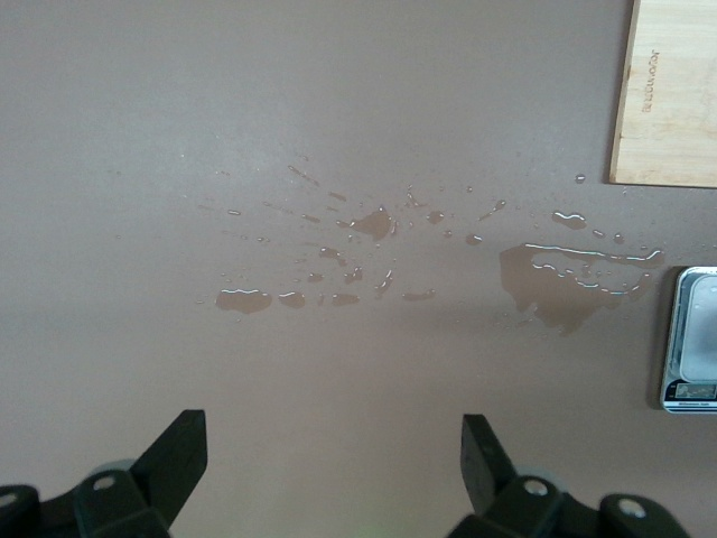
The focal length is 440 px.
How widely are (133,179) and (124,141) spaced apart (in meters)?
0.047

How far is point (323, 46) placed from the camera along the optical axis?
0.518m

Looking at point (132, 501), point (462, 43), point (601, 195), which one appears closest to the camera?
point (132, 501)

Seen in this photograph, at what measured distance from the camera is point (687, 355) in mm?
556

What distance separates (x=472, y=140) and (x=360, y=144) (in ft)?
0.458

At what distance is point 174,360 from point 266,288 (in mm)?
164

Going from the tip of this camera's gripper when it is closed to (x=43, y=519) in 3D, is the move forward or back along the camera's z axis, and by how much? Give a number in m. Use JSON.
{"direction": "back", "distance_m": 0.064}

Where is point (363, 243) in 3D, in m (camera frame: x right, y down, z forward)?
(0.002, -0.039, 0.562)

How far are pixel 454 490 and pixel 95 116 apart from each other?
2.284 feet

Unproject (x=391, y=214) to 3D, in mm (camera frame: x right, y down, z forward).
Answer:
(38, -76, 555)

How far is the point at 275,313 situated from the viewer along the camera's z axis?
579 mm

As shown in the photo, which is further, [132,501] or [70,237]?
[70,237]

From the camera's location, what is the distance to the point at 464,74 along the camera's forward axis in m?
0.525

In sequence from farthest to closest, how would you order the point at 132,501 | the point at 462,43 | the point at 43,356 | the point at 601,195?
the point at 43,356
the point at 601,195
the point at 462,43
the point at 132,501

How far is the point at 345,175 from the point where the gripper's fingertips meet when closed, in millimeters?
425

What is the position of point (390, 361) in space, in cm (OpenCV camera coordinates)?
(3.9, 12.0, 59.3)

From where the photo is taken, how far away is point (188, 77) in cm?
52.3

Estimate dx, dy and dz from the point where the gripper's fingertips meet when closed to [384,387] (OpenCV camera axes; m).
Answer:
(0.042, 0.094, 0.436)

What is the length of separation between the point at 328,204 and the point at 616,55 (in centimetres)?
39.4

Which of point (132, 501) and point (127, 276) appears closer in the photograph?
point (132, 501)

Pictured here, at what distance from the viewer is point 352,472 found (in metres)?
0.624

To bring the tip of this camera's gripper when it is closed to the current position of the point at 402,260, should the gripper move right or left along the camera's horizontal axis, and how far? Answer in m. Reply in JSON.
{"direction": "right", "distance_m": 0.063}

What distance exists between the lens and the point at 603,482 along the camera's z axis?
62.9 cm

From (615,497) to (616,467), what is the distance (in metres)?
0.651

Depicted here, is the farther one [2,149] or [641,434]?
[641,434]

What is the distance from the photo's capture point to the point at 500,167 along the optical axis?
54.5 centimetres

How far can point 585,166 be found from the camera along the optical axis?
1.789ft
